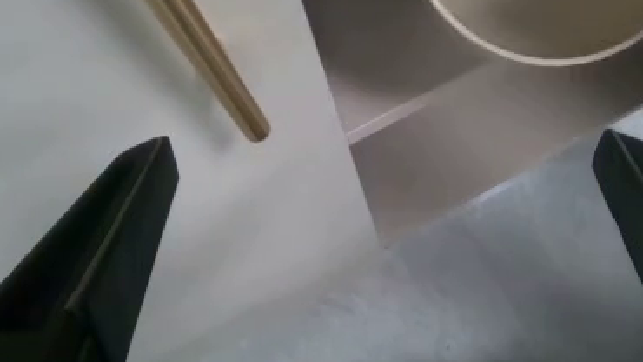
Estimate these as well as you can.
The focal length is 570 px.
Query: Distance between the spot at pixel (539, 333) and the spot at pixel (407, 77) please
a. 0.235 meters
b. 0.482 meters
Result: b
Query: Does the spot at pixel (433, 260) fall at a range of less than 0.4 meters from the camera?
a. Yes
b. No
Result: b
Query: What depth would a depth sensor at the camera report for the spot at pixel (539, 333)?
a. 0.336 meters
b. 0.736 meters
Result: b
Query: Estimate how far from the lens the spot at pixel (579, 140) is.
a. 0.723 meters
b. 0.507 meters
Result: a
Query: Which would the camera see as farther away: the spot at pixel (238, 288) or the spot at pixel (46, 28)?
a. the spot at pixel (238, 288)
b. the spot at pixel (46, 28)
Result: a
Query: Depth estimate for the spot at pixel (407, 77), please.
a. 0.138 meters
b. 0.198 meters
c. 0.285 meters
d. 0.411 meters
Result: d
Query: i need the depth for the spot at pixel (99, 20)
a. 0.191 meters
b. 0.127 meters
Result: a
